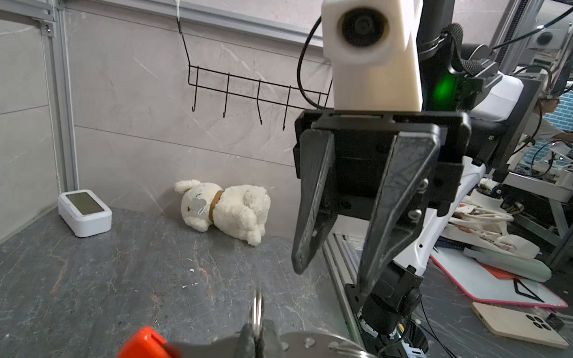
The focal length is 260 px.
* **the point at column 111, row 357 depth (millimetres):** 349
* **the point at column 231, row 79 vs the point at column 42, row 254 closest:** point at column 42, row 254
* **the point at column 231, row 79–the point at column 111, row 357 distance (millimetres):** 570
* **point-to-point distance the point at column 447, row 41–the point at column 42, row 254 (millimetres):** 702
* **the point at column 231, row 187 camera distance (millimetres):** 703
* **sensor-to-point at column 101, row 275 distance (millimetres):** 469
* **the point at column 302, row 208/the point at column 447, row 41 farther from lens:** point at column 447, row 41
